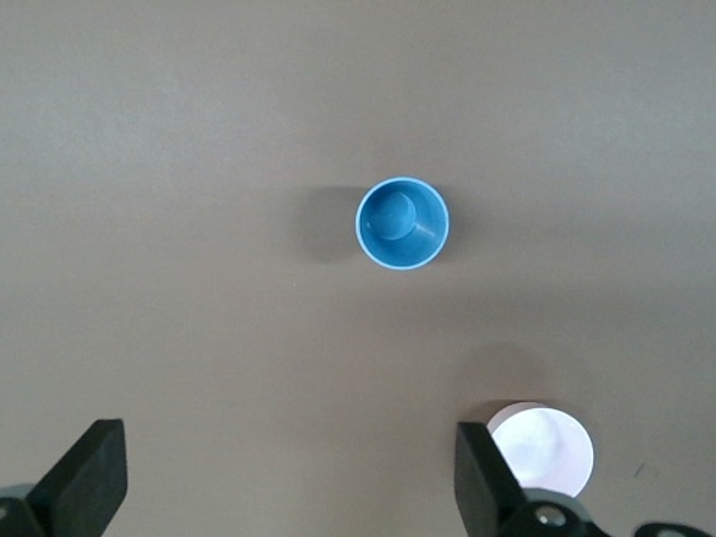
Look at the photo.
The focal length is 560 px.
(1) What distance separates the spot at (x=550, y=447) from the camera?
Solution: 65.2 cm or so.
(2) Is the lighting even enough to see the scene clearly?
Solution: Yes, the light is soft and fairly even, with only faint shadows.
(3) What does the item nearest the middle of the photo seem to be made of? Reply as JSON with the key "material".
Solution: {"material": "plastic"}
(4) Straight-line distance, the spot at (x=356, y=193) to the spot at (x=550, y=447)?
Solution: Around 36.1 cm, point to point.
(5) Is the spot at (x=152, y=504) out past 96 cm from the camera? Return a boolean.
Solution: False
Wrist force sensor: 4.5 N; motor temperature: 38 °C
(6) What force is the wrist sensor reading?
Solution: The wrist force sensor reads 4.5 N.
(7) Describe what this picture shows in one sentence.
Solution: A blue cup and a white round object sit on a plain grey-beige surface, with the black fingers of a gripper at the bottom edge.
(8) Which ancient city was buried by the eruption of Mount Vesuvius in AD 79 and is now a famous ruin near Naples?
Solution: Pompeii was buried by that eruption.
